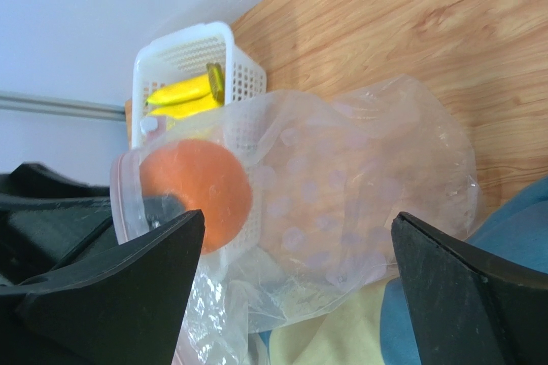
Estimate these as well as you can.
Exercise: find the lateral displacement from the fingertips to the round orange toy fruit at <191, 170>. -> That's 57 mm to the left.
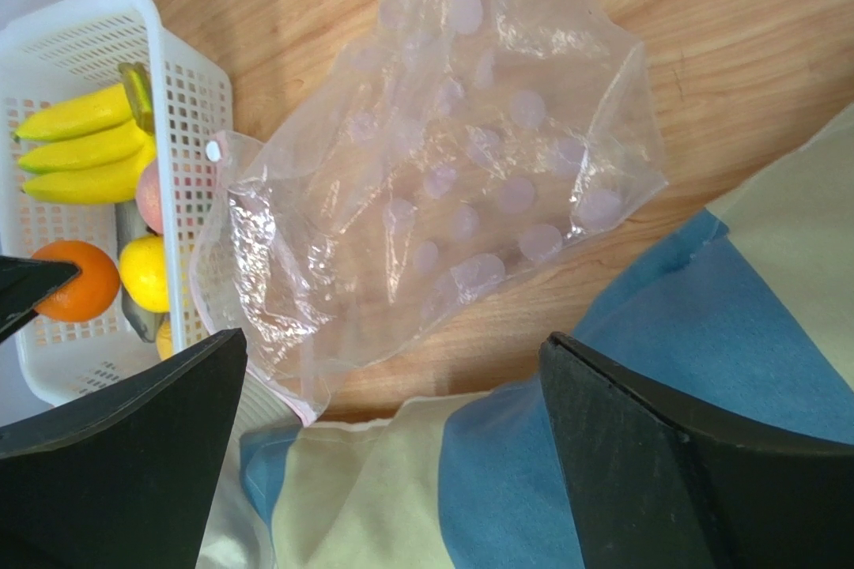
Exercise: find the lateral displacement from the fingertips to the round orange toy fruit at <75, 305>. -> That's 274 mm to the left.
